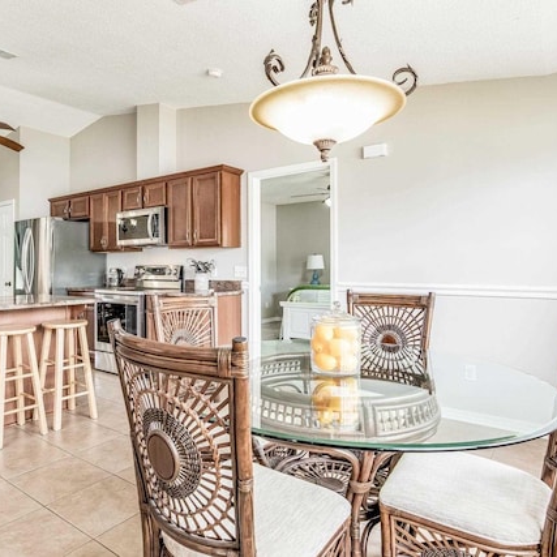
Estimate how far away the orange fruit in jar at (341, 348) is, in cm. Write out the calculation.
Edge pixels: (328, 348), (354, 348)
Actual size: about 10.6 cm
Apparent size = 354 - 328 = 26 px
Focal length: about 430 px
Distance = focal length * actual size / apparent size = 430 * 10.6 / 26 = 175.3 cm
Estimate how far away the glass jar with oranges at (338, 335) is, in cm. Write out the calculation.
Edge pixels: (335, 303), (335, 376)
Actual size: about 30.2 cm
Apparent size = 376 - 303 = 73 px
Distance = focal length * actual size / apparent size = 430 * 30.2 / 73 = 177.9 cm
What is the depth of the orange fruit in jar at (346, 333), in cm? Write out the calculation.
Edge pixels: (333, 332), (360, 333)
Actual size: about 10.9 cm
Apparent size = sqrt((360 - 333)^2 + (333 - 332)^2) = 27 px
Distance = focal length * actual size / apparent size = 430 * 10.9 / 27 = 173.6 cm
